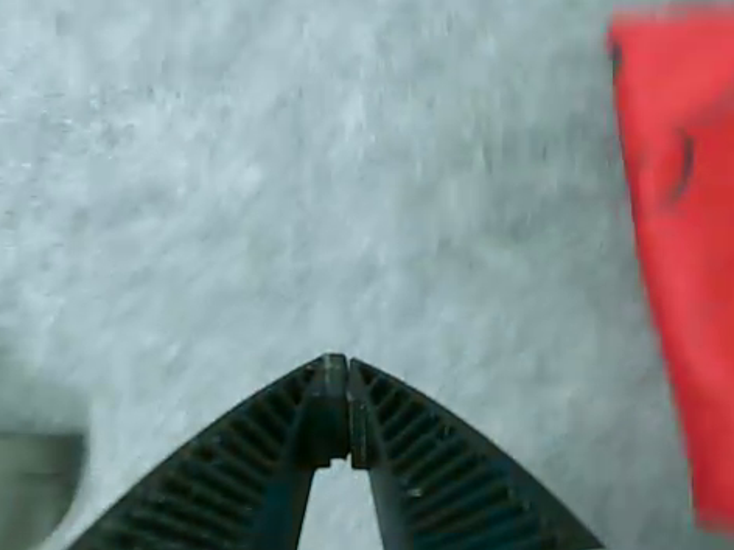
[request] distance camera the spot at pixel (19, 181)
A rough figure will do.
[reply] Around 9 in
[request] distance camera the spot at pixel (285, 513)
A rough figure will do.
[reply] Around 4 in
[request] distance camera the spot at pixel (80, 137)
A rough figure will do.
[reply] Around 9 in
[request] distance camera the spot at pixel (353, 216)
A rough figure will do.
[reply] Around 9 in
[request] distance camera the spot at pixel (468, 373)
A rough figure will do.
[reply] Around 8 in
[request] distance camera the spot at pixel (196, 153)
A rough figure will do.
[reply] Around 9 in
